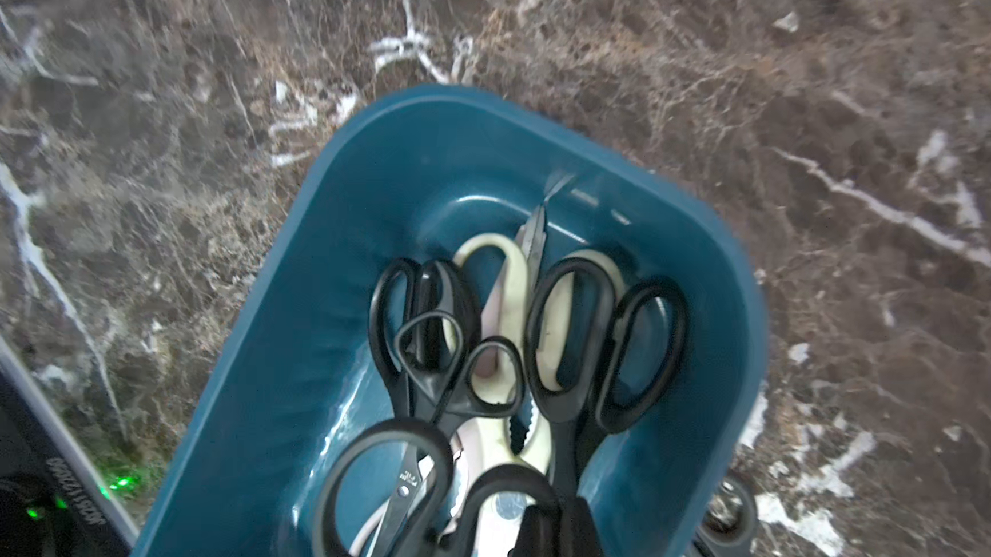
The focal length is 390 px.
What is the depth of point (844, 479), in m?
0.173
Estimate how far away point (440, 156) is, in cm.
16.2
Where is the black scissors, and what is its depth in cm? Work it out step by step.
Location: (577, 405)
Endpoints: (523, 364), (659, 397)
Apparent size = sqrt((659 - 523)**2 + (397 - 364)**2) = 140 px
Physical size ~ 6.2 cm
Depth = focal length * physical size / apparent size = 390 * 6.2 / 140 = 17.3 cm
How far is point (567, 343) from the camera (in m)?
0.177
